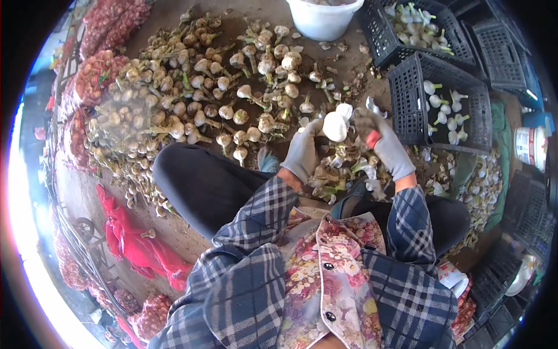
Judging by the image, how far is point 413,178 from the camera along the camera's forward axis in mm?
291

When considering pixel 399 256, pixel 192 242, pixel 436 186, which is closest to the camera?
pixel 399 256

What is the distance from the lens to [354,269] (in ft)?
0.742

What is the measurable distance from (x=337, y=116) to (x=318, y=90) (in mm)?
360

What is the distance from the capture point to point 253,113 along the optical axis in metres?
0.645

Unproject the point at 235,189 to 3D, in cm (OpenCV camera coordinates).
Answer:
(-11.3, 2.5, 39.2)

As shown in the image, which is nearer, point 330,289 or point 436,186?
point 330,289

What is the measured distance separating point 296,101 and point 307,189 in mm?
334

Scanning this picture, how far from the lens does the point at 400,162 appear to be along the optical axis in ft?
0.969

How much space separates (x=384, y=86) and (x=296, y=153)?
550 mm

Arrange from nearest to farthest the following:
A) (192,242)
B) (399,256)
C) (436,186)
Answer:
(399,256) < (436,186) < (192,242)

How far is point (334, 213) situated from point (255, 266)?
0.480 meters

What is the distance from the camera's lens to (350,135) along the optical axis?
0.622 m

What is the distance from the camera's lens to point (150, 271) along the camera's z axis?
3.407 ft

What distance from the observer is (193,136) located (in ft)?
2.097

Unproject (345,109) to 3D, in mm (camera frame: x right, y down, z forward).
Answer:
(111, -130, 310)

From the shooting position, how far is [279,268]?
22.8 centimetres

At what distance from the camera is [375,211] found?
21.40 inches

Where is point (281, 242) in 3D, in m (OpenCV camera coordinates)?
(-0.011, 0.134, 0.360)

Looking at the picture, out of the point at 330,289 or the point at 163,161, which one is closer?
the point at 330,289

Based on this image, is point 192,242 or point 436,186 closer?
point 436,186

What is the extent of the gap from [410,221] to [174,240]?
114.2 centimetres

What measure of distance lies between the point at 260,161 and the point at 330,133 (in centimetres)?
37.6
